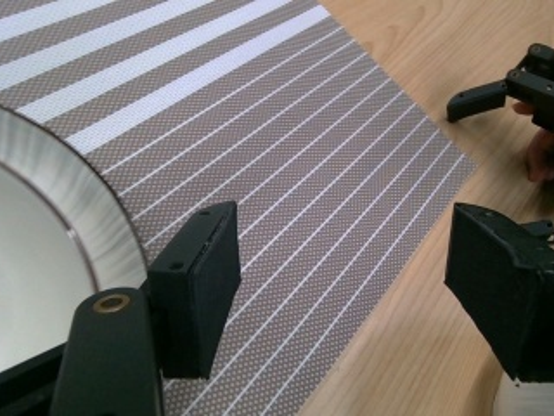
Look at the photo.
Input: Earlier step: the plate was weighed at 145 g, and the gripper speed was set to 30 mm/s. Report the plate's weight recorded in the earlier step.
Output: 145 g
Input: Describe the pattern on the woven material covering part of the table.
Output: It is greyish brown with white stripes, some broad and some thin.
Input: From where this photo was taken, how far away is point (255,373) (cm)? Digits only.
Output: 16.9
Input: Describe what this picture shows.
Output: Black gripper jaws are seen above a wooden table with a striped placemat and a pale, dark-rimmed plate, while fingers and another black device show at the right.
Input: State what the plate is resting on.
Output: The plate is on a placemat.
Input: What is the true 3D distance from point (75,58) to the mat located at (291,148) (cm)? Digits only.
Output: 11.8
